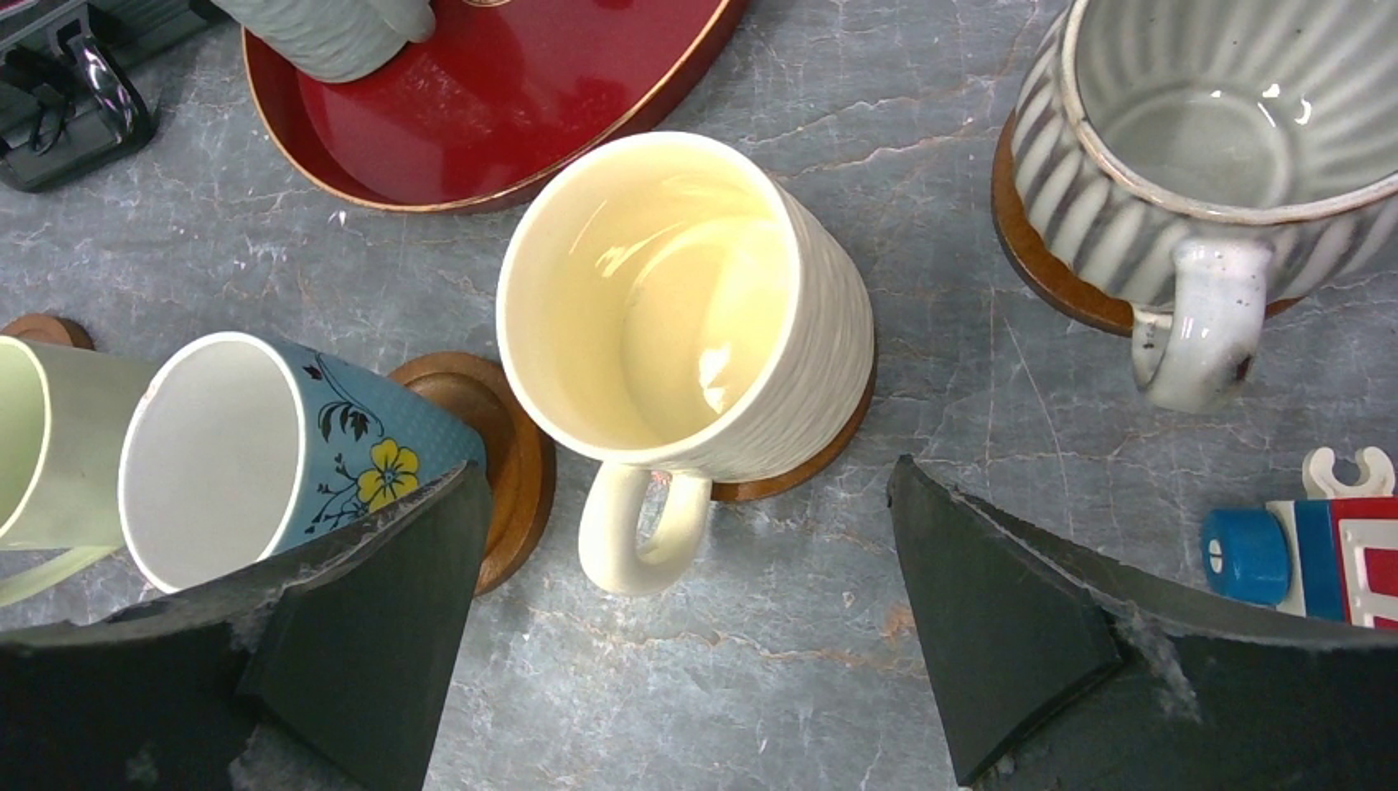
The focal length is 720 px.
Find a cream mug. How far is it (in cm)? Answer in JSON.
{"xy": [686, 317], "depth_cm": 26.9}
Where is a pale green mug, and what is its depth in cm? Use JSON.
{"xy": [70, 388], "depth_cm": 27.8}
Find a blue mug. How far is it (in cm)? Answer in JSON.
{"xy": [279, 444], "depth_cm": 25.7}
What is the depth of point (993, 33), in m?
0.264
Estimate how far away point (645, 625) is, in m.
0.276
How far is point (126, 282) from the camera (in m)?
0.424
